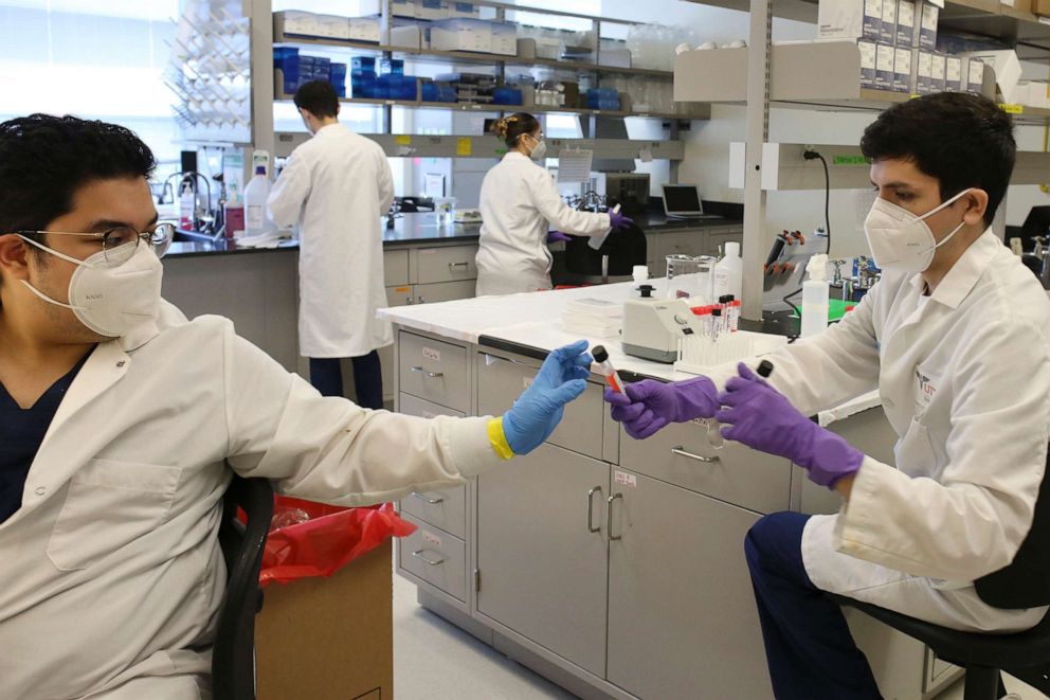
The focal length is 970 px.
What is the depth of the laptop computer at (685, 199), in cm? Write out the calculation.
Opposite edges: (662, 201), (701, 201)
Real span: about 25.8 cm
Apparent span = 701 - 662 = 39 px
Depth = focal length * real span / apparent span = 970 * 25.8 / 39 = 641.7 cm
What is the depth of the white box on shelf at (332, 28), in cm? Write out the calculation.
Opposite edges: (317, 24), (348, 24)
Real span: about 15.6 cm
Apparent span = 348 - 317 = 31 px
Depth = focal length * real span / apparent span = 970 * 15.6 / 31 = 488.1 cm
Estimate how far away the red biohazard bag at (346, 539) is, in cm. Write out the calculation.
Opposite edges: (271, 520), (415, 529)
Real span: about 26.0 cm
Apparent span = sqrt((415 - 271)^2 + (529 - 520)^2) = 144 px
Depth = focal length * real span / apparent span = 970 * 26.0 / 144 = 175.1 cm
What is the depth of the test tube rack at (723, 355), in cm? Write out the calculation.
Opposite edges: (677, 353), (785, 344)
Real span: about 23.7 cm
Apparent span = sqrt((785 - 677)^2 + (353 - 344)^2) = 108 px
Depth = focal length * real span / apparent span = 970 * 23.7 / 108 = 212.9 cm
